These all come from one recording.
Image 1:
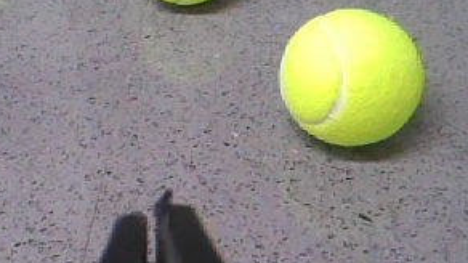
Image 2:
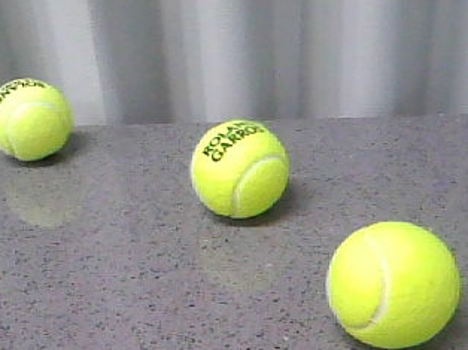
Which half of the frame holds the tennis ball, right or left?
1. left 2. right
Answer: 2
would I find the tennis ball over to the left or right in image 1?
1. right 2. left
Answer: 1
